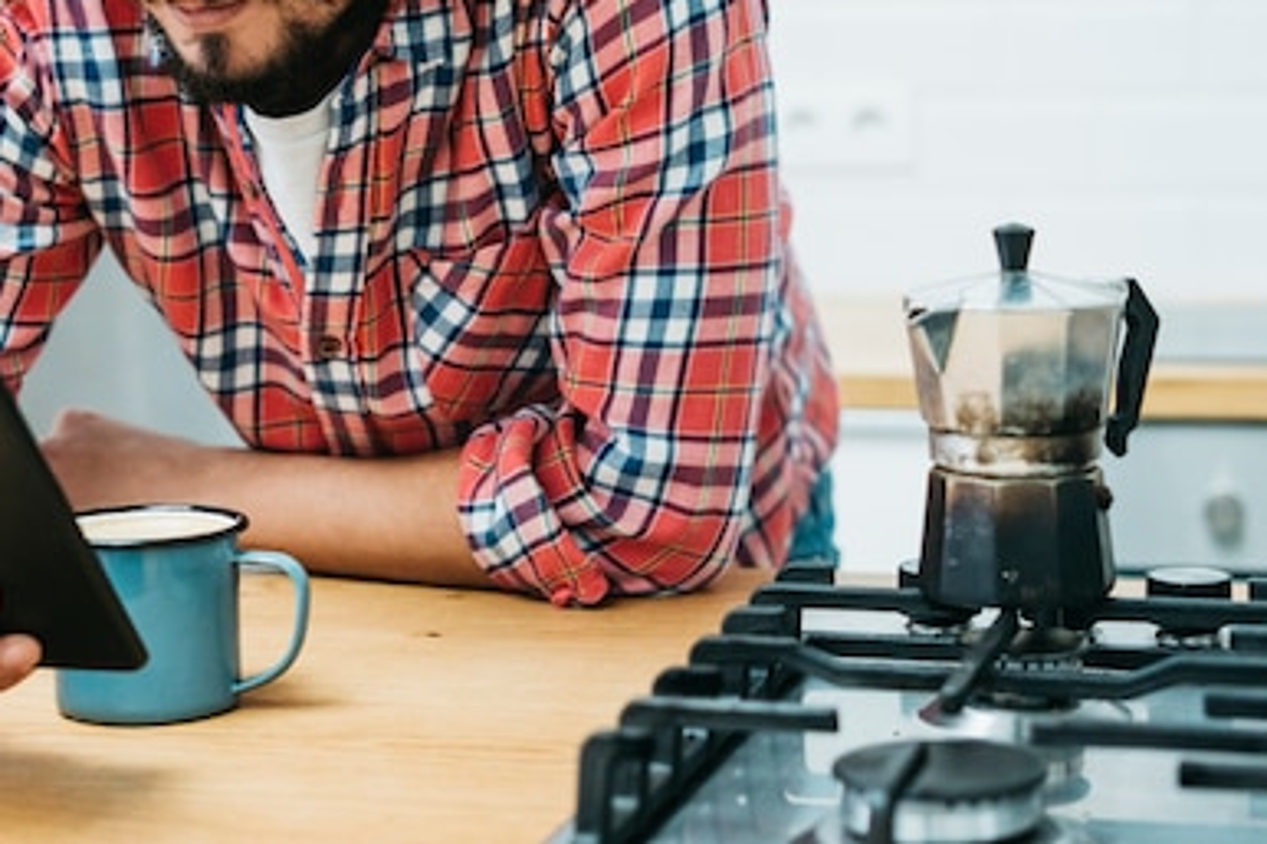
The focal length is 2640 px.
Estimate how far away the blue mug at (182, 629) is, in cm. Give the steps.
Edges: (55, 674), (287, 672)
Physical span ≈ 11.0 cm
Span in pixels = √((287 - 55)² + (674 - 672)²) = 232 px
Depth = focal length × physical span / span in pixels = 2640 × 11.0 / 232 = 125.2 cm
